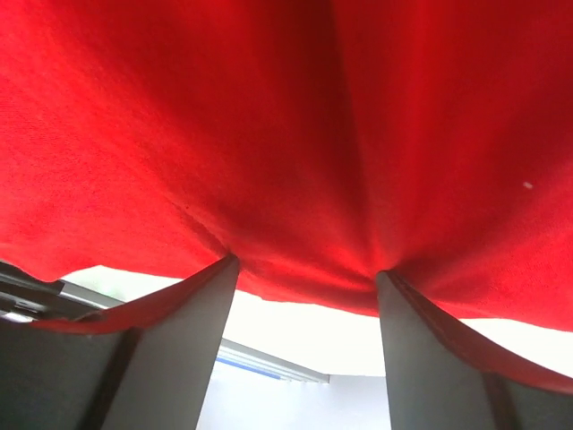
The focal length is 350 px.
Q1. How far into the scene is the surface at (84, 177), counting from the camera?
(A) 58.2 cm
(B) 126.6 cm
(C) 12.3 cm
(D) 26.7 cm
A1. (C) 12.3 cm

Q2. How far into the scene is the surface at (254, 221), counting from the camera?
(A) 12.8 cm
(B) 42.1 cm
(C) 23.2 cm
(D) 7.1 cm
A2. (A) 12.8 cm

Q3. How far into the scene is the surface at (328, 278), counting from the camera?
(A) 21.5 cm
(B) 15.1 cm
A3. (B) 15.1 cm

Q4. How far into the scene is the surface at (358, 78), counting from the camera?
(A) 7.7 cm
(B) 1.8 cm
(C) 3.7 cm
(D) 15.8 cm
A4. (A) 7.7 cm

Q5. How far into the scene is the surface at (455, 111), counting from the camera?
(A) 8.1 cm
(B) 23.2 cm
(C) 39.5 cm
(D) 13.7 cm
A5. (A) 8.1 cm

